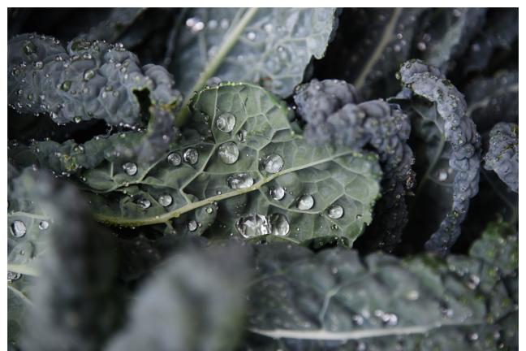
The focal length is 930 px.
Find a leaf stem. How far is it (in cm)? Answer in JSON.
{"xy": [215, 62], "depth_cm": 28.2}
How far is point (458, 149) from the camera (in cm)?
24.3
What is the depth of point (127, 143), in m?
0.231
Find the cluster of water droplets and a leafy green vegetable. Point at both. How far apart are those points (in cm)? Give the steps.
Cluster of water droplets: pixel (263, 225), depth ≈ 24.6 cm
Leafy green vegetable: pixel (226, 175), depth ≈ 24.2 cm
Gap in the image plane ≈ 1.6 cm
Depth gap = 24.6 - 24.2 = 0.4 cm
Distance = √(gap in the image plane² + depth gap²) = √(1.6² + 0.4²) = 1.6 cm
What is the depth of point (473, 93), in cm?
29.5
